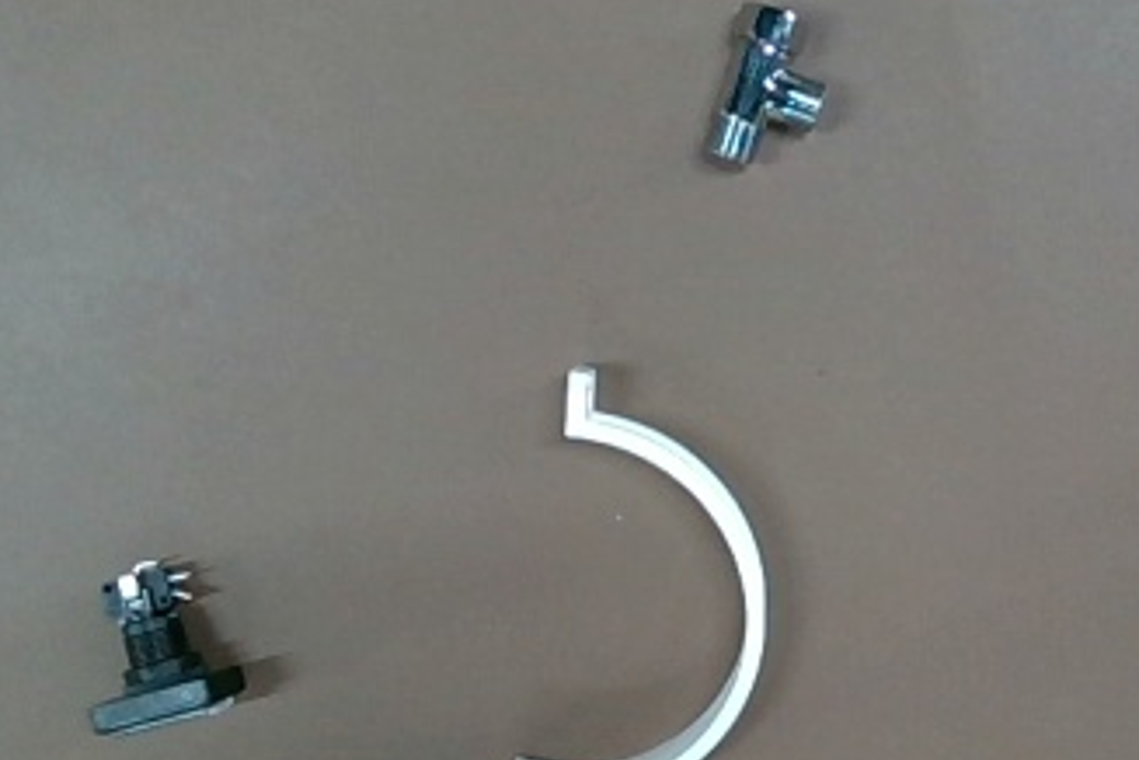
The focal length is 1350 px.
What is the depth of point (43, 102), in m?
0.521
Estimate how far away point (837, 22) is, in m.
0.512
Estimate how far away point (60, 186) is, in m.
0.527
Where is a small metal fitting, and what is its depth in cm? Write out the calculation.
Position in the image: (764, 85)
Endpoints: (761, 142), (796, 11)
Span in pixels = sqrt((796 - 761)^2 + (142 - 11)^2) = 136 px
Actual span ≈ 5.0 cm
Distance from the camera = focal length * actual span / span in pixels = 1350 * 5.0 / 136 = 49.6 cm
